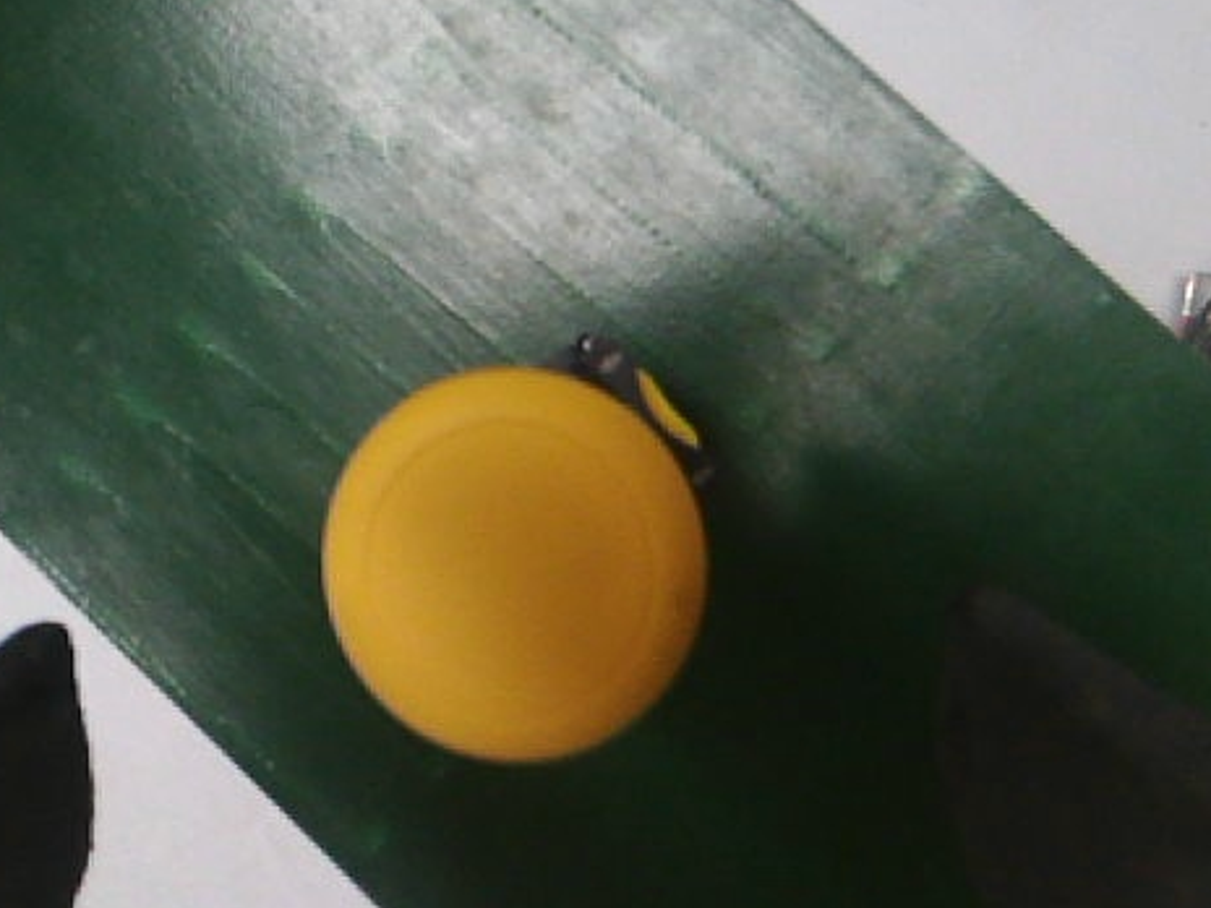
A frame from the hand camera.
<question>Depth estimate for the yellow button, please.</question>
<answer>It's about 5in away.</answer>
